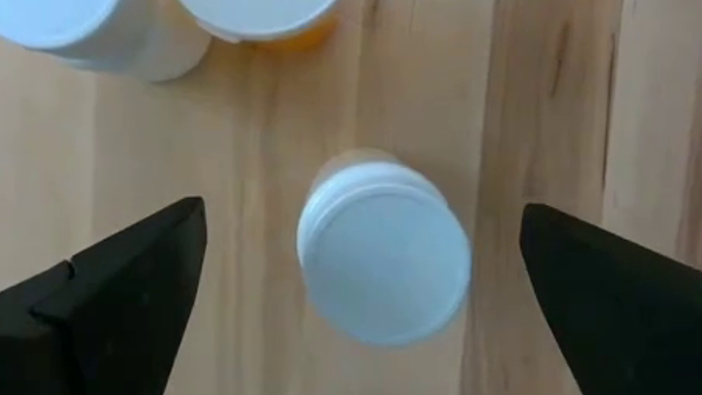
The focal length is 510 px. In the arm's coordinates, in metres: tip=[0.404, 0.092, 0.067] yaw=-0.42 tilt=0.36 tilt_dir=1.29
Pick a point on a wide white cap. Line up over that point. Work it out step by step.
Wide white cap: at (382, 240)
Spot straight below the gripper: (372, 228)
Error right in the picture ≈ 0.002 m
Error up in the picture ≈ -0.002 m
Picture right, in the arm's axes = (cos(yaw), sin(yaw)) = (cos(-0.42), sin(-0.42)) = (0.913, -0.408)
Picture up, in the arm's axes = (-sin(yaw), cos(yaw)) = (0.408, 0.913)
Move = error right · picture right + error up · picture up = 0.002 · (0.913, -0.408) + (-0.002) · (0.408, 0.913) = (0.001, -0.003) m
Goal = tip + move = (0.404, 0.092) + (0.001, -0.003) = (0.405, 0.089) m
Distance to move = √(0.001² + (-0.003)²) = 0.003 m
Lined up before moving (within 0.02 m)? 0.003 < 0.02, so yes
